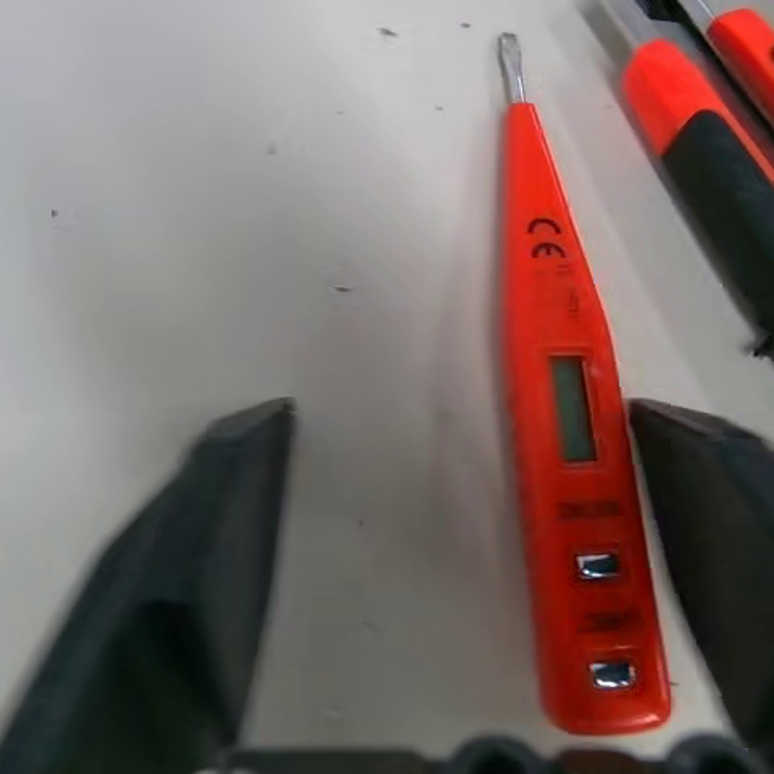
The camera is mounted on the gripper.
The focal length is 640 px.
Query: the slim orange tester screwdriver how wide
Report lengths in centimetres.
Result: My estimate is 1.6 centimetres.
